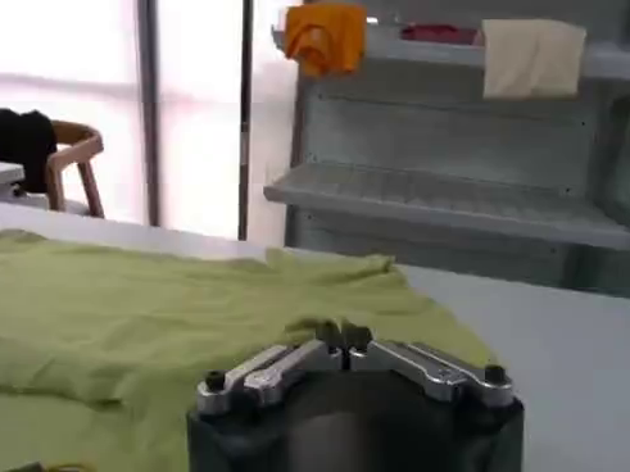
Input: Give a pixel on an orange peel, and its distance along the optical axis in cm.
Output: orange peel not found
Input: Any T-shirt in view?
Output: yes
